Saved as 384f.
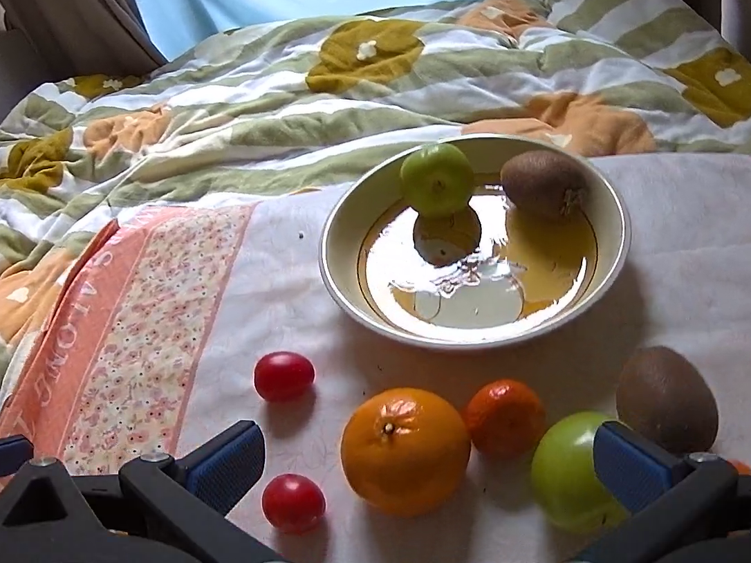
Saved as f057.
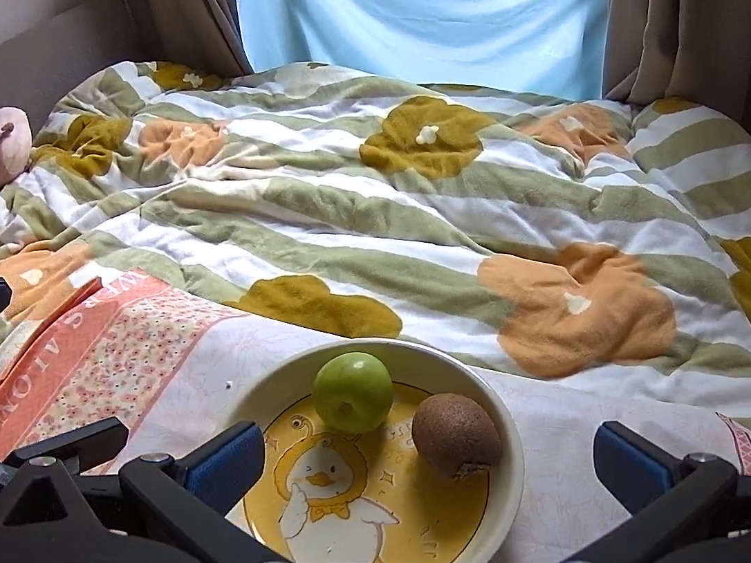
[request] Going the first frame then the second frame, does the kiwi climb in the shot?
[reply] no
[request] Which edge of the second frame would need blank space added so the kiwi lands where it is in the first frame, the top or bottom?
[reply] bottom
